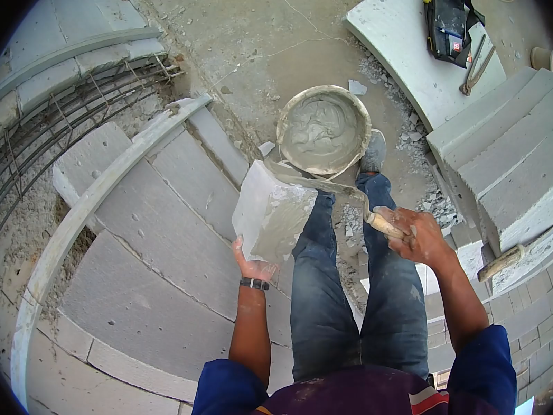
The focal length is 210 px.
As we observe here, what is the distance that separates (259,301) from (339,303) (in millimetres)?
231

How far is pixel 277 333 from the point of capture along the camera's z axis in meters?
0.656

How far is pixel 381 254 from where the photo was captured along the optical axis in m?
0.531

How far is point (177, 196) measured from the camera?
50.2 cm

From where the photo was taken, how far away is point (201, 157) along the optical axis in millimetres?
621

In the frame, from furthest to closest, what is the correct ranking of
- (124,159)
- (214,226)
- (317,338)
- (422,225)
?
(214,226) > (317,338) > (124,159) > (422,225)

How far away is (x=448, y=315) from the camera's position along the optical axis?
0.265m

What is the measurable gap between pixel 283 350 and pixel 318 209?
0.540m

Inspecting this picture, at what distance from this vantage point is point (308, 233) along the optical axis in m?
0.761

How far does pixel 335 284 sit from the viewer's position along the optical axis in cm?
57.1

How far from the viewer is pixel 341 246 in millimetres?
1188

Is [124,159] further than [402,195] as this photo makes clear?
No

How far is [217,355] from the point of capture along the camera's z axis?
16.69 inches

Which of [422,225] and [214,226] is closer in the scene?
[422,225]

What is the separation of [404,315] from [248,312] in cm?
37.1

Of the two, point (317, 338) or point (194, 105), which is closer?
point (317, 338)

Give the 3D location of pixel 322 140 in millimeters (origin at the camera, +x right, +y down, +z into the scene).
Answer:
(154, -230, 689)

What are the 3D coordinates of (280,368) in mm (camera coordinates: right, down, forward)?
(6, 560, 588)

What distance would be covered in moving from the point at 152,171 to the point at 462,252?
140.3 centimetres

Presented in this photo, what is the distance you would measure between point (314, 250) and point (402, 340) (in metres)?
0.370

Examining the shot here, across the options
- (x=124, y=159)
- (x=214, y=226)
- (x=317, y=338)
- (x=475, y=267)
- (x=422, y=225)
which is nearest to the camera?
(x=422, y=225)

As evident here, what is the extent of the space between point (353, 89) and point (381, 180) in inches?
13.61

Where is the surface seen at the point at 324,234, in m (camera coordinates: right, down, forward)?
(0.166, 0.093, 0.713)
